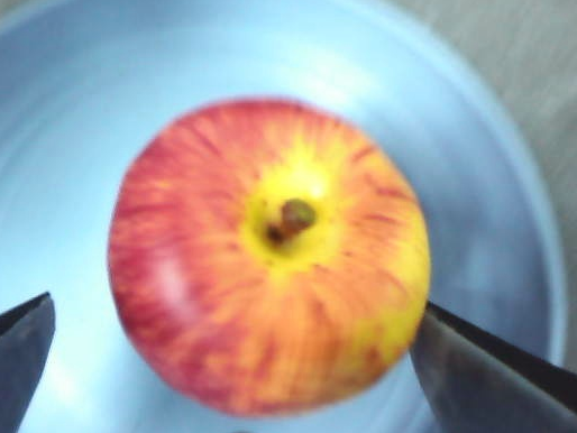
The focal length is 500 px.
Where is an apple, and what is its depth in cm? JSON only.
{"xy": [260, 257], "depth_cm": 9.5}
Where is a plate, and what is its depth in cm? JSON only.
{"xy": [36, 110], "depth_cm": 18.1}
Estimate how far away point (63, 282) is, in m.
0.167
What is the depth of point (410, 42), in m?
0.164
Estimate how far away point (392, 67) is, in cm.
16.9
